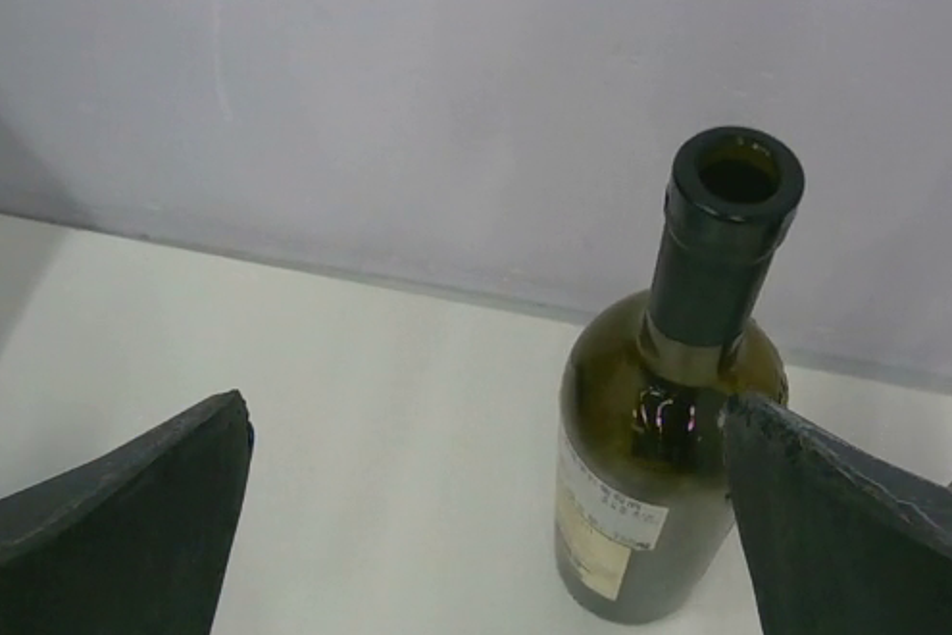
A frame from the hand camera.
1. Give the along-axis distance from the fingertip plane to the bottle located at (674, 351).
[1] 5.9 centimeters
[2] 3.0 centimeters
1
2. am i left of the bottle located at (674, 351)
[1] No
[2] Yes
2
